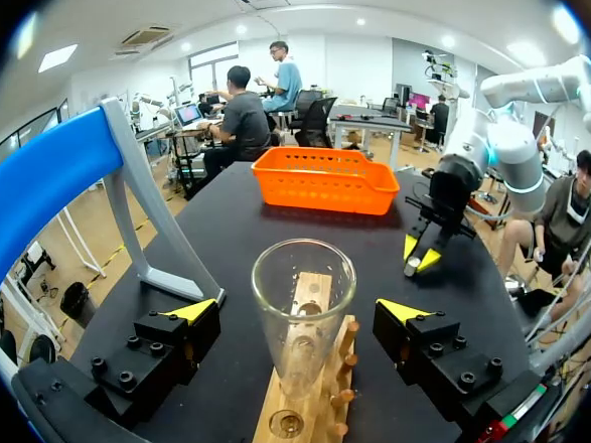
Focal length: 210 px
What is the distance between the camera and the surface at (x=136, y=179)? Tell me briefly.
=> The surface at (x=136, y=179) appears at a camera distance of 0.5ft.
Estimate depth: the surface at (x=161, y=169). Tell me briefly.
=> From the lens, the surface at (x=161, y=169) is about 9.9ft away.
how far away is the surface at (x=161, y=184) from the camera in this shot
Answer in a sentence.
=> From the viewpoint of this photo, the surface at (x=161, y=184) is 8.3ft away.
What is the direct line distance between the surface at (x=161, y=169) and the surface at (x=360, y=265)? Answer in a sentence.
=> The surface at (x=360, y=265) lies at a distance from the surface at (x=161, y=169) of about 12.2ft.
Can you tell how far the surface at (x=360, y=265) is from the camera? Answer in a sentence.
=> Looking through the camera, the surface at (x=360, y=265) is about 1.0ft away.
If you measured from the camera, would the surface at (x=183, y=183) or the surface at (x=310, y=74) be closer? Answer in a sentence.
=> Of the surface at (x=183, y=183) and the surface at (x=310, y=74), nearest the camera position is the surface at (x=183, y=183).
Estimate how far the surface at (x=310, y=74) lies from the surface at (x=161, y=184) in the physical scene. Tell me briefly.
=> Straight-line distance, the surface at (x=161, y=184) to the surface at (x=310, y=74): 12.9ft.
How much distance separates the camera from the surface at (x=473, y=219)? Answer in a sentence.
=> Seen from the camera, the surface at (x=473, y=219) lies at a depth of 5.5ft.
